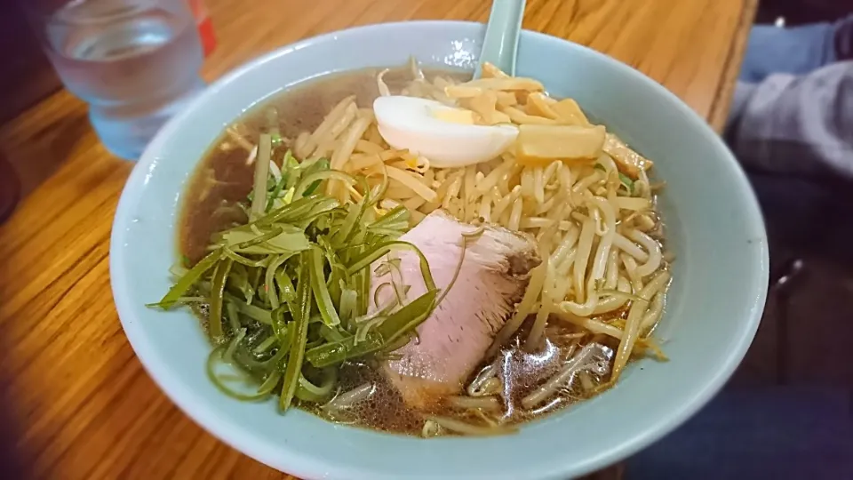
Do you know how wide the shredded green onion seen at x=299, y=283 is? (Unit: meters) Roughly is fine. Looks like 0.08 meters.
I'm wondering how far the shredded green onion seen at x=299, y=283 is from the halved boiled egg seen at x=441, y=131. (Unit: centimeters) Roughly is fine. approx 9 centimeters
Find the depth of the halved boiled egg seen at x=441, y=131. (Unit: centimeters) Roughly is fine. 39 centimeters from the camera.
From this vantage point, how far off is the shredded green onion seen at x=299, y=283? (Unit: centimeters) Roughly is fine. About 34 centimeters from the camera.
